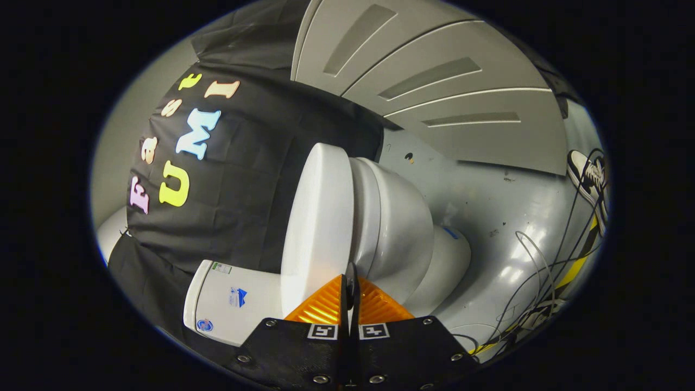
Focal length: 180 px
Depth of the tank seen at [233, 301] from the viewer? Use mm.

approximately 289 millimeters

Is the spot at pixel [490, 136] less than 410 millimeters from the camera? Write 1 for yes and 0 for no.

1

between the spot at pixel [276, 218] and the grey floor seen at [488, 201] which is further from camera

the spot at pixel [276, 218]

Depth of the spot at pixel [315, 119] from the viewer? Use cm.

approximately 92.2 centimeters

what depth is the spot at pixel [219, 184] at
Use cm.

approximately 82.5 centimeters

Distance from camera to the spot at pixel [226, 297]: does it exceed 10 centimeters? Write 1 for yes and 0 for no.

1

